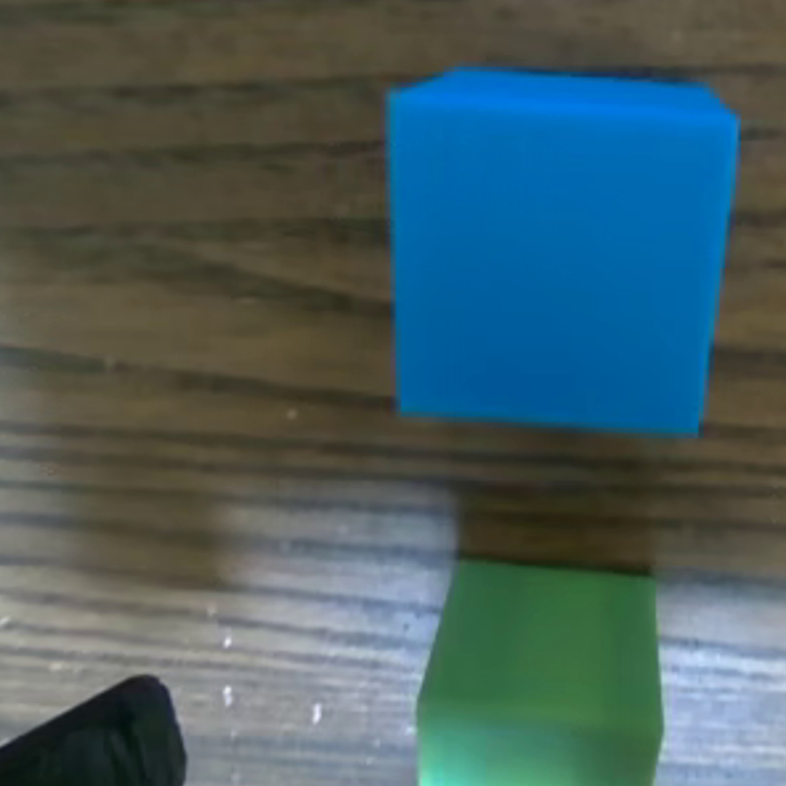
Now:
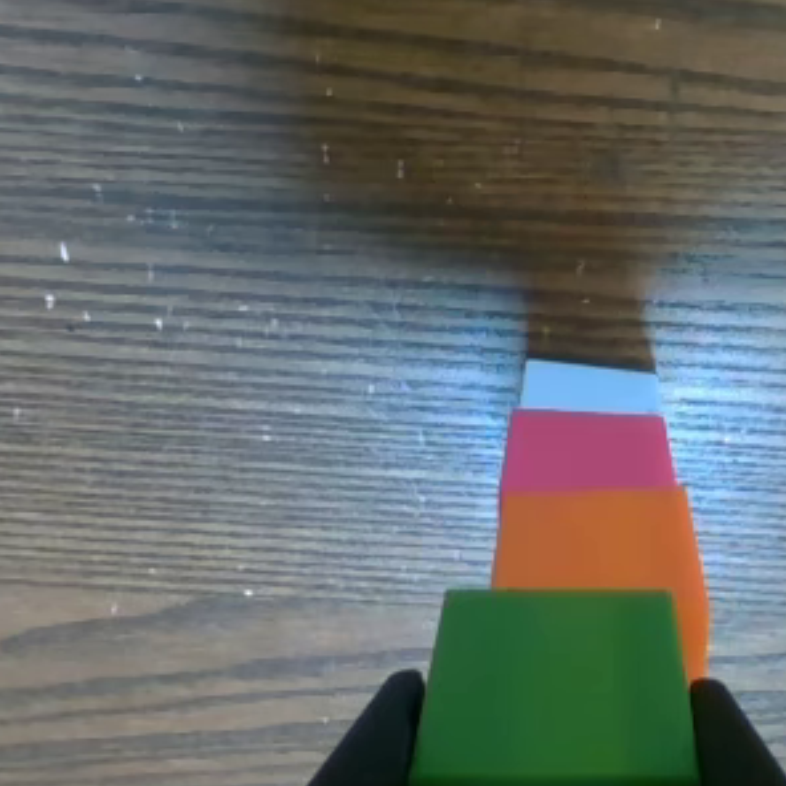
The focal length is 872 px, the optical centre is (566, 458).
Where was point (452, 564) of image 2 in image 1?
out of view
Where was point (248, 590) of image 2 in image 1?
out of view
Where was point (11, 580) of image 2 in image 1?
out of view
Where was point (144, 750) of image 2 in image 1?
out of view
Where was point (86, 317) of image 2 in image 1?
out of view
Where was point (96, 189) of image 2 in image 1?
out of view
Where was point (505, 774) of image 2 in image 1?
on the gripper
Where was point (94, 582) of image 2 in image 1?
out of view
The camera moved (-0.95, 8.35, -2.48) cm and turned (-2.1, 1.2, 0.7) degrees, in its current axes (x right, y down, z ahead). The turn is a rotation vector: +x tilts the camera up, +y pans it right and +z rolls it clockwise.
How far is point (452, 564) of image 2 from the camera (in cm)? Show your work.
In image 1: out of view, so can't triangulate
Depth ≈ 19.3 cm
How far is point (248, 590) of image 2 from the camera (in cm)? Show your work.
In image 1: out of view, so can't triangulate
Depth ≈ 19.7 cm
